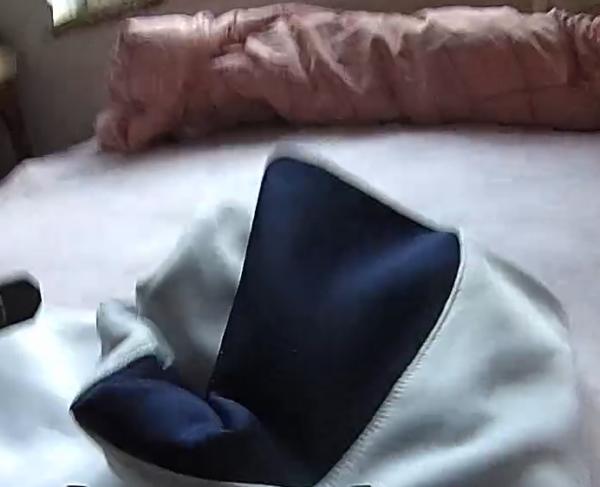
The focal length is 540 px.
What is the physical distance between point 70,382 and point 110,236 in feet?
0.978

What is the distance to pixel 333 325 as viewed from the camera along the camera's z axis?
175 mm

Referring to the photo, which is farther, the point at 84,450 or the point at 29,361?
the point at 29,361

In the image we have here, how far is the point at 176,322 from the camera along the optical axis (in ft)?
0.589

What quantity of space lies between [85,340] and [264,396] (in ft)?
0.532

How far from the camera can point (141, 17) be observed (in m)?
1.298

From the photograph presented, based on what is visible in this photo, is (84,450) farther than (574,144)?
No

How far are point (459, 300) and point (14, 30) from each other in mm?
1656

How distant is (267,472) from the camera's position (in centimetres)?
12.7

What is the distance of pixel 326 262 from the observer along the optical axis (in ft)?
0.654

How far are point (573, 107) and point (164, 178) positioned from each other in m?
0.675

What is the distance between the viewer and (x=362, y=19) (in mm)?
931

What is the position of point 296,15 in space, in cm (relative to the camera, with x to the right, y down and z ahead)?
(0.8, -45.7, 99.6)

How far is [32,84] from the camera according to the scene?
1.445 meters

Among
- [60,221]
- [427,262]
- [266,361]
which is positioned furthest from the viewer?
[60,221]

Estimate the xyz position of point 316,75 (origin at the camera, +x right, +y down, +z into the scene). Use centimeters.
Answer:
(3.4, -29.0, 89.1)

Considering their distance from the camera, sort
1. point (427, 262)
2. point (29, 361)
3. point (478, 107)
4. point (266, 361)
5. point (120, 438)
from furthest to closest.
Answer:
1. point (478, 107)
2. point (29, 361)
3. point (427, 262)
4. point (266, 361)
5. point (120, 438)

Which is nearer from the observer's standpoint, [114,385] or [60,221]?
[114,385]

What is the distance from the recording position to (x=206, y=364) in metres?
0.171

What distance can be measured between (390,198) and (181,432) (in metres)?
0.439

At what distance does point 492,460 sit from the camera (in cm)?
13.3

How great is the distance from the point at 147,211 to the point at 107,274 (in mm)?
165

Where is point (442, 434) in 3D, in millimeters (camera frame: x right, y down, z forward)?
(43, 53, 145)
